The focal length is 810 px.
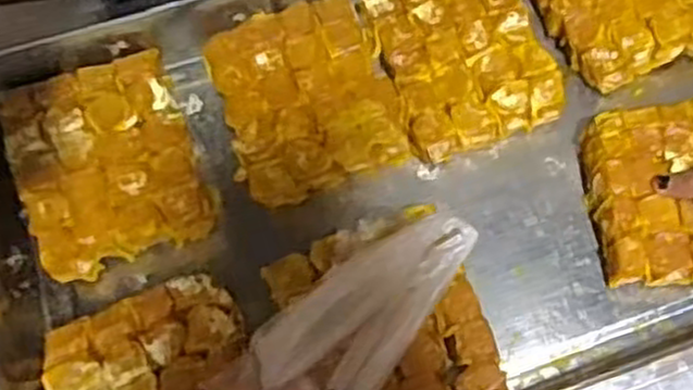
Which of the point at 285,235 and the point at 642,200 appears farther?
the point at 285,235

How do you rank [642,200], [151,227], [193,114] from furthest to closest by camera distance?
[193,114]
[151,227]
[642,200]

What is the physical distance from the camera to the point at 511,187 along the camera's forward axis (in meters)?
0.58

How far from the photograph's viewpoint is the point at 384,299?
1.589 feet

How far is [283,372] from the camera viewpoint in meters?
0.45

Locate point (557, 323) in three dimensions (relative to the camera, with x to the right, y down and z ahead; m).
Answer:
(0.147, 0.090, 0.550)

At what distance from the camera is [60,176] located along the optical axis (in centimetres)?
59.9

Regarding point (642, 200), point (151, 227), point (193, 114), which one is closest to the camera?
point (642, 200)

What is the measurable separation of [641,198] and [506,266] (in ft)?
0.35

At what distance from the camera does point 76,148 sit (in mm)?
606

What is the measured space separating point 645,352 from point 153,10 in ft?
1.48

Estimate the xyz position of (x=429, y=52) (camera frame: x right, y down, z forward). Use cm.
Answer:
(6.2, -10.4, 60.1)

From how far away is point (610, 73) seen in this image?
0.58 metres

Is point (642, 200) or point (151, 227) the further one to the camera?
point (151, 227)

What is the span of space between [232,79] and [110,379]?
0.720ft

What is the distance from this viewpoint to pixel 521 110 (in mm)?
579

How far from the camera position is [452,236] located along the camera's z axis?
1.655 feet

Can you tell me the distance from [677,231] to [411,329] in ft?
0.62

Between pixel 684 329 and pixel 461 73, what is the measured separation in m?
0.24

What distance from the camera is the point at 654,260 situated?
0.51 m

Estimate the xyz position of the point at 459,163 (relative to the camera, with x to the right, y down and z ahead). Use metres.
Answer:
(0.084, -0.024, 0.599)

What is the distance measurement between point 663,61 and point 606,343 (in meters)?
0.22
